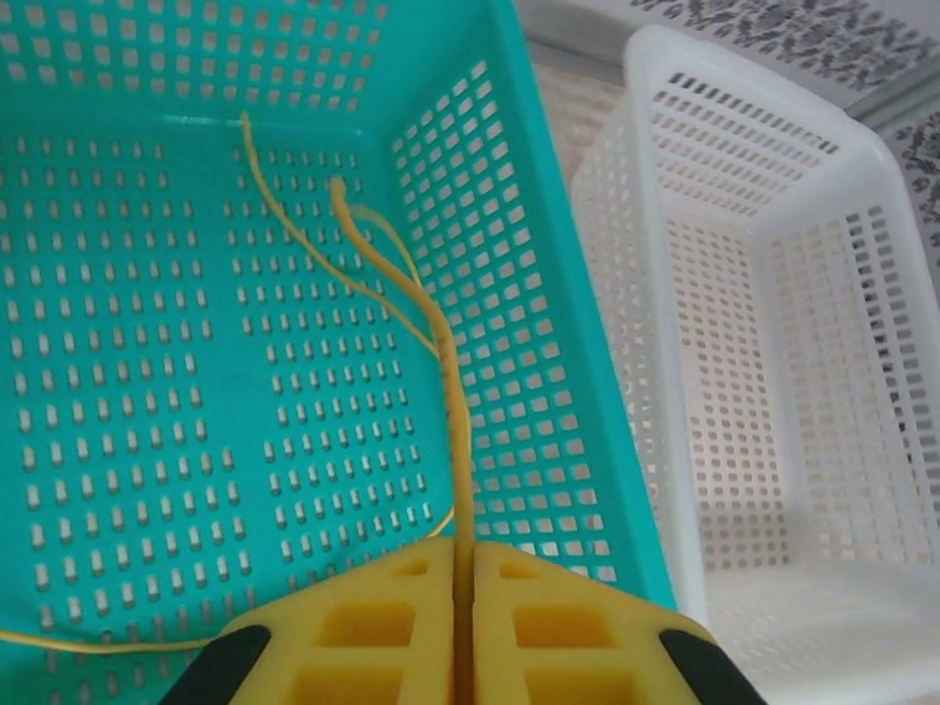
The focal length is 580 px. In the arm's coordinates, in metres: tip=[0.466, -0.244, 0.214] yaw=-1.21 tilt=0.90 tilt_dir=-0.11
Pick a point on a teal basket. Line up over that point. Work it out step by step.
Teal basket: at (508, 279)
Spot straight below the gripper: (247, 552)
Offset right in the image ≈ 0.087 m
Offset up in the image ≈ 0.120 m
Image right, in the arm's axes = (cos(yaw), sin(yaw)) = (cos(-1.21), sin(-1.21)) = (0.353, -0.936)
Image up, in the arm's axes = (-sin(yaw), cos(yaw)) = (0.936, 0.353)
Move = offset right · image right + offset up · image up = 0.087 · (0.353, -0.936) + 0.120 · (0.936, 0.353) = (0.143, -0.039) m
Target = tip + move = (0.466, -0.244) + (0.143, -0.039) = (0.609, -0.283) m
Length of the move = √(0.143² + (-0.039)²) = 0.148 m
Lined up to begin with (within 0.02 m)? 0.148 ≥ 0.02, so no
